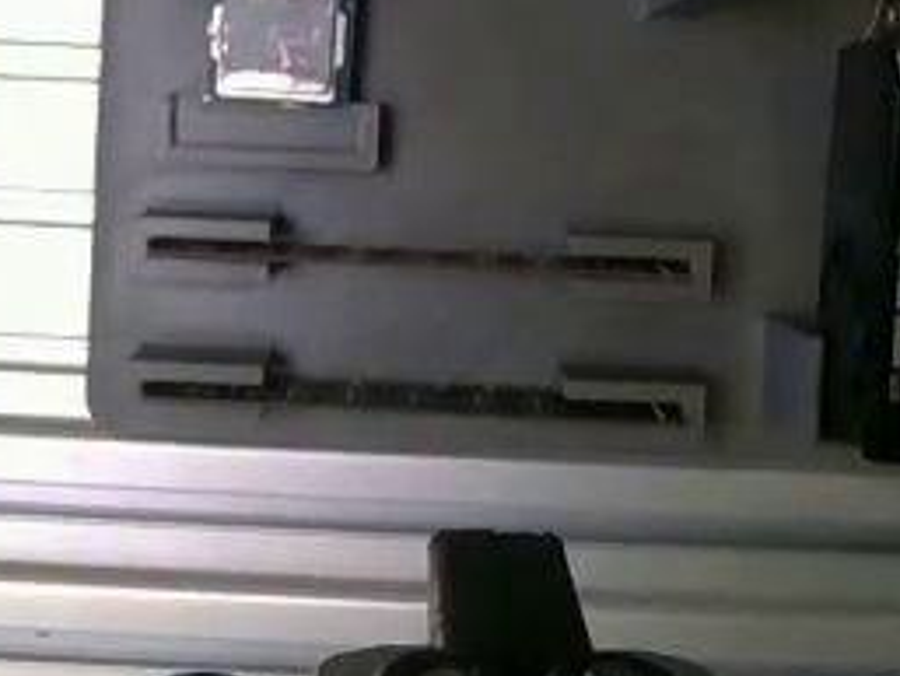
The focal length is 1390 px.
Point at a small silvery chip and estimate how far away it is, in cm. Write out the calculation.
Pixel: (278, 36)
Edges: (208, 30), (348, 38)
Apparent size = sqrt((348 - 208)^2 + (38 - 30)^2) = 140 px
True size ≈ 3.5 cm
Depth = focal length * true size / apparent size = 1390 * 3.5 / 140 = 34.8 cm
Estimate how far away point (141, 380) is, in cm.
34.0
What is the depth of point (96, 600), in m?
0.372
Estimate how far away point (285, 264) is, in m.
0.361
